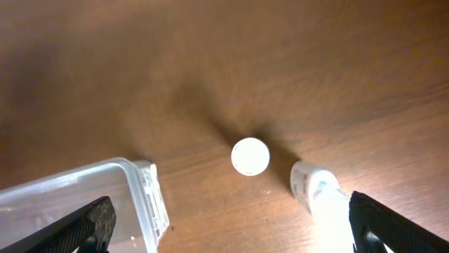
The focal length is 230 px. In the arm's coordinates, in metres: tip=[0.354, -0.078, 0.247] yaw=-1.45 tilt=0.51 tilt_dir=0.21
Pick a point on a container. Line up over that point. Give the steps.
Container: at (39, 201)
Where the gripper would land: (230, 162)
Gap right in the image ≈ -0.305 m
Gap up in the image ≈ -0.067 m
Image right, in the arm's axes = (cos(yaw), sin(yaw)) = (cos(-1.45), sin(-1.45)) = (0.121, -0.993)
Image up, in the arm's axes = (-sin(yaw), cos(yaw)) = (0.993, 0.121)
Move = gap right × image right + gap up × image up = -0.305 × (0.121, -0.993) + (-0.067) × (0.993, 0.121) = (-0.103, 0.295) m
Goal = tip + move = (0.354, -0.078) + (-0.103, 0.295) = (0.251, 0.217) m
Distance to move = √((-0.103)² + 0.295²) = 0.312 m
Already lined up (within 0.02 m)? 0.312 ≥ 0.02, so no
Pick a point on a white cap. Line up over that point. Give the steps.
White cap: at (250, 154)
Where the gripper would land: (230, 162)
Gap right in the image ≈ 0.020 m
Gap up in the image ≈ 0.018 m
Image right, in the arm's axes = (cos(yaw), sin(yaw)) = (cos(-1.45), sin(-1.45)) = (0.121, -0.993)
Image up, in the arm's axes = (-sin(yaw), cos(yaw)) = (0.993, 0.121)
Move = gap right × image right + gap up × image up = 0.020 × (0.121, -0.993) + 0.018 × (0.993, 0.121) = (0.020, -0.018) m
Goal = tip + move = (0.354, -0.078) + (0.020, -0.018) = (0.374, -0.096) m
Distance to move = √(0.020² + (-0.018)²) = 0.027 m
Already lined up (within 0.02 m)? 0.027 ≥ 0.02, so no
